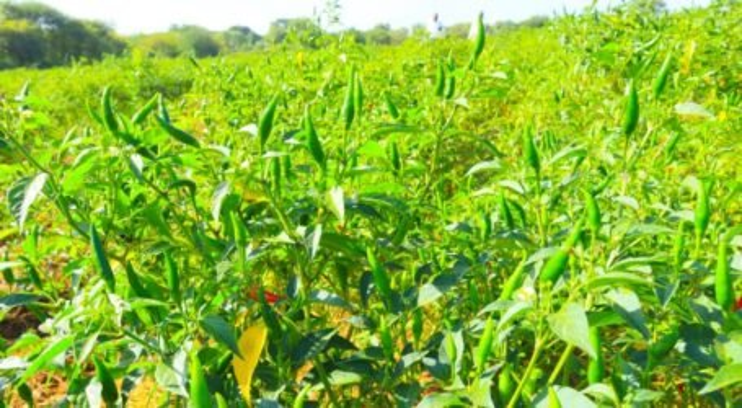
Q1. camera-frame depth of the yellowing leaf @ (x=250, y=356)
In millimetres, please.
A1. 1145 mm

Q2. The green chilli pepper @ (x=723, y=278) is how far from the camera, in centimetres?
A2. 101.2 cm

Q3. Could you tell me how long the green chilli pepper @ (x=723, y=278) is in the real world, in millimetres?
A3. 62 mm

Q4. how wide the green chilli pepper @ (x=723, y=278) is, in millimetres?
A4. 14 mm

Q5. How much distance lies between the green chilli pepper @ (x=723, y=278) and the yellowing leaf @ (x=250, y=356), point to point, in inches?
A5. 17.4 in

